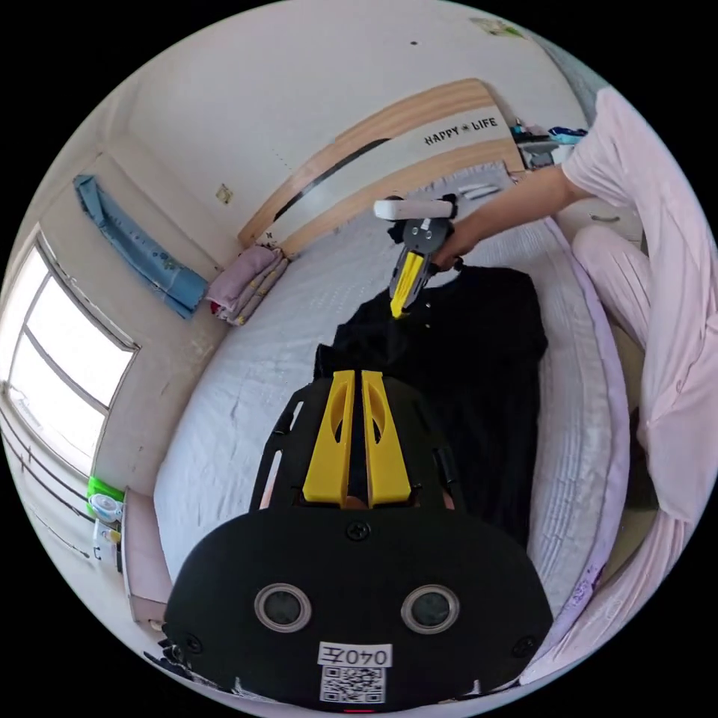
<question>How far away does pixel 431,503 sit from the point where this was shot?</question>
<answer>Depth: 5.7 centimeters.</answer>
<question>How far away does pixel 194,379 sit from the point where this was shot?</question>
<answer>Depth: 135.3 centimeters.</answer>
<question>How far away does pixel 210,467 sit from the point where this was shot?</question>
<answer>Depth: 58.7 centimeters.</answer>
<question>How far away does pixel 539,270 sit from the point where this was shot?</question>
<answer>Depth: 29.8 centimeters.</answer>
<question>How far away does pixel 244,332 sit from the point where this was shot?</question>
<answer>Depth: 117.0 centimeters.</answer>
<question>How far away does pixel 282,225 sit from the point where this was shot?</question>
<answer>Depth: 120.8 centimeters.</answer>
